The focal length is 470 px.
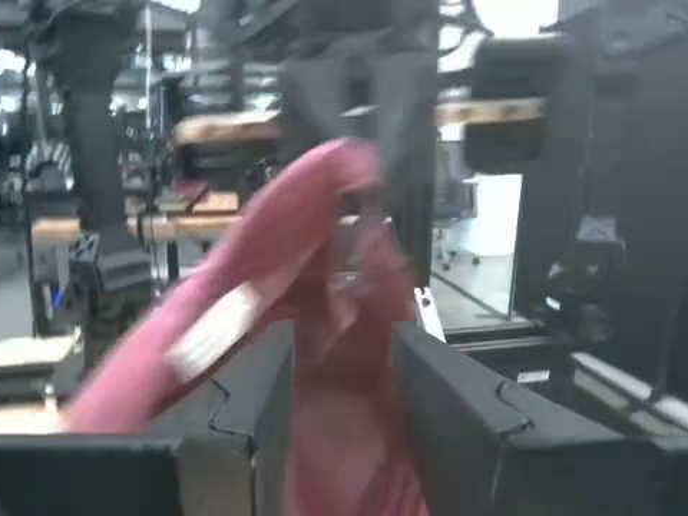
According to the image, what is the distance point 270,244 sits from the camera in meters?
0.117

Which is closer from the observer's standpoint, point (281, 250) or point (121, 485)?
point (121, 485)

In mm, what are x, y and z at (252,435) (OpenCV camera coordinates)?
(-12, 23, 59)

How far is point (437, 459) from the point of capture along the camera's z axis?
0.081 m

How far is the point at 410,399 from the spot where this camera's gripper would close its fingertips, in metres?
0.023

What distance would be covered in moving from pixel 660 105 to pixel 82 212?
219.6cm

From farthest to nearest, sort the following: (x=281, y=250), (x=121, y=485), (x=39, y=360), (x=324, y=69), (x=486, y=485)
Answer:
(x=39, y=360)
(x=324, y=69)
(x=281, y=250)
(x=486, y=485)
(x=121, y=485)

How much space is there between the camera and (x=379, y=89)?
210mm

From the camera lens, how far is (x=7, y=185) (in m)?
3.661

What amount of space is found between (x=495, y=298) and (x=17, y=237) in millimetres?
4230

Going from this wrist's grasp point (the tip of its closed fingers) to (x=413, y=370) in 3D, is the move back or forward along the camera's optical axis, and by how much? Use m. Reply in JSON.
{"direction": "back", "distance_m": 0.019}

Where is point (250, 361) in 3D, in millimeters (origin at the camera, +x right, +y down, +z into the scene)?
(-17, 18, 80)

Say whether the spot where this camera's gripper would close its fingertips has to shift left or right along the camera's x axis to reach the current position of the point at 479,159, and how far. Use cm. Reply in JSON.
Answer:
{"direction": "right", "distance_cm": 6.6}

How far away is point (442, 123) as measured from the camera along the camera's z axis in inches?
8.88

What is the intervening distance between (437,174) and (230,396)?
0.192 m

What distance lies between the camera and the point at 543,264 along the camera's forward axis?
2726mm

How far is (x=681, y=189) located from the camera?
1918mm

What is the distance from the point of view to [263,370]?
77 mm

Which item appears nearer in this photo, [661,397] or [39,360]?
[39,360]

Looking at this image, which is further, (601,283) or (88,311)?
(601,283)

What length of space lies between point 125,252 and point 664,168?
2.149 m

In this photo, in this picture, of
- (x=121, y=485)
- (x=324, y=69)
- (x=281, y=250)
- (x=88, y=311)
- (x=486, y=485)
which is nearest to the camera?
(x=121, y=485)

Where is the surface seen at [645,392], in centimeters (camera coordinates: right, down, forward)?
(134.4, 60.1, 218.1)

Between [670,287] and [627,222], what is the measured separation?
0.328m

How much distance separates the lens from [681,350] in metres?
2.024

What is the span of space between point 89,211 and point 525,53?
444 mm

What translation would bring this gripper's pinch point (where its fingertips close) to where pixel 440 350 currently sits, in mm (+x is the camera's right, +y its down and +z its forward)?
(18, -3, -21)
